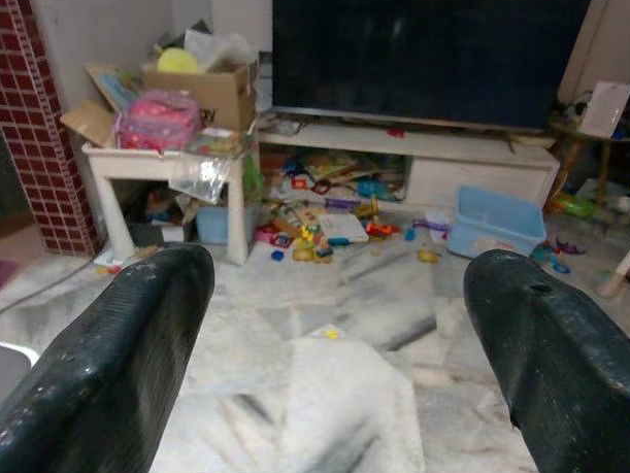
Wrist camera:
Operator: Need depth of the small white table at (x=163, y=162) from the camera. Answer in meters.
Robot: ~1.24 meters.
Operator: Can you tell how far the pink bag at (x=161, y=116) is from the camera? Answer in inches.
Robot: ~48 inches.
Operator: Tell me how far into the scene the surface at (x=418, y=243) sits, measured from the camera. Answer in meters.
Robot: ~1.60 meters.
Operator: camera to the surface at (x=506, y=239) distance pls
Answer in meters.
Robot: ~1.41 meters.
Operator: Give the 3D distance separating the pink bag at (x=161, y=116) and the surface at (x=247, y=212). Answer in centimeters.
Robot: ~40 centimeters.
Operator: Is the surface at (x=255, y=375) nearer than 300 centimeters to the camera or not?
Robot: Yes.
